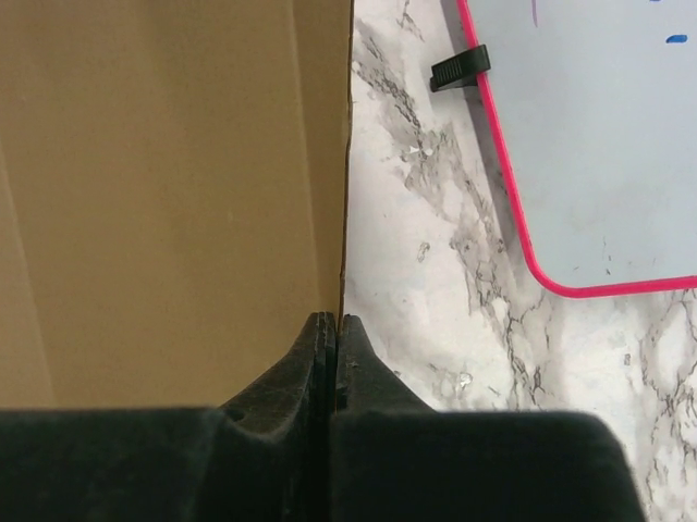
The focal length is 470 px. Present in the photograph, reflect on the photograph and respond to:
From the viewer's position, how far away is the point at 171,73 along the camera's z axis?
0.173 m

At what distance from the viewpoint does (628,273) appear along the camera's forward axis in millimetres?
226

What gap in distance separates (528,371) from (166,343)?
21.7 centimetres

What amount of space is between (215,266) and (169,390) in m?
0.064

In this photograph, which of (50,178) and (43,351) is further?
(43,351)

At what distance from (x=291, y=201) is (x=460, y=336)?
0.164 metres

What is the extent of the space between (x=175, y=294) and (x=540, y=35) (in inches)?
8.23

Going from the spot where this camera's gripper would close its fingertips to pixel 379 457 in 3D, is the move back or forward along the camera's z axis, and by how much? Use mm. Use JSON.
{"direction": "back", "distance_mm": 118}

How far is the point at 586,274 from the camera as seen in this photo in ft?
0.792

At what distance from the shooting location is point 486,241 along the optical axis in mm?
290

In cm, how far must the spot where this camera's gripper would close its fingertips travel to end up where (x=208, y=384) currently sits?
8.5

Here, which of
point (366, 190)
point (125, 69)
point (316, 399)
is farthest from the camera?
point (366, 190)

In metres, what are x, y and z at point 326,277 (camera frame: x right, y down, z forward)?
(-0.008, 0.006, 0.178)

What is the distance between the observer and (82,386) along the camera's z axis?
0.722 ft

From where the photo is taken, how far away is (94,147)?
0.188 meters

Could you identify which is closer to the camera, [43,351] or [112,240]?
[112,240]

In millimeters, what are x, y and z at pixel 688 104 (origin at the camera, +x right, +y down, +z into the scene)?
(143, -66, 194)

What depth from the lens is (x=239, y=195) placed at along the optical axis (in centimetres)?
18.0

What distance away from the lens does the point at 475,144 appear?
28.5 cm

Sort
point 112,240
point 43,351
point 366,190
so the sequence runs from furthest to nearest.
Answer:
1. point 366,190
2. point 43,351
3. point 112,240

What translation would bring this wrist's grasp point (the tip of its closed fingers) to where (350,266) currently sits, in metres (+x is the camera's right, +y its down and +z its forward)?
(0.004, -0.016, 0.139)

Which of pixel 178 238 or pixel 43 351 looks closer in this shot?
pixel 178 238

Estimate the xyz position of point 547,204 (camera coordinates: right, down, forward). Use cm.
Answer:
(10.5, -3.0, 24.7)

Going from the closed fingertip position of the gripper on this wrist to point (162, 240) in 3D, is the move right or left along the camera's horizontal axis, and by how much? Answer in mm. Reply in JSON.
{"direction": "left", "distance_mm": 72}

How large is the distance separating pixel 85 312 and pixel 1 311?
0.045 meters

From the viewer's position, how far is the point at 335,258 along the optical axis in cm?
17.5

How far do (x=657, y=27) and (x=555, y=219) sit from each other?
0.094 metres
